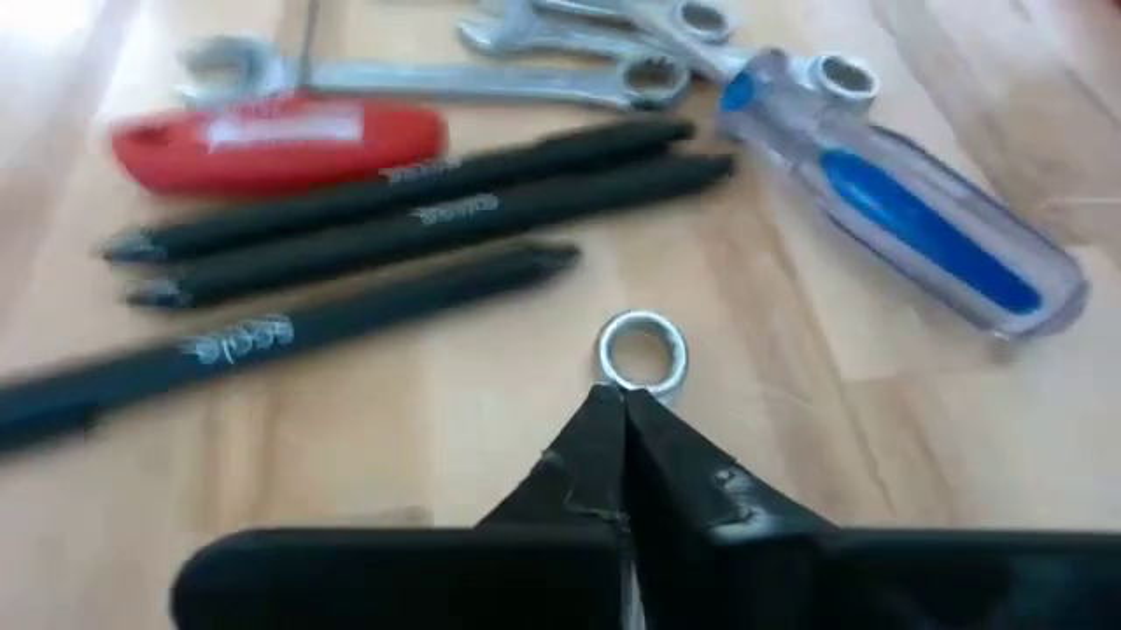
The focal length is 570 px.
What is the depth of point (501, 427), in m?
0.12
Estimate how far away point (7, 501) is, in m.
0.10
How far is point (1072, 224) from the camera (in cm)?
15.6
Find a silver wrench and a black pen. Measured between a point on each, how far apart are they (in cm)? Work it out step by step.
Silver wrench: at (643, 84), depth ≈ 16.5 cm
Black pen: at (592, 147), depth ≈ 14.6 cm
Offset in the image plane ≈ 2.9 cm
Depth offset = 16.5 - 14.6 = 1.9 cm
Distance = √(offset in the image plane² + depth offset²) = √(2.9² + 1.9²) = 3.5 cm
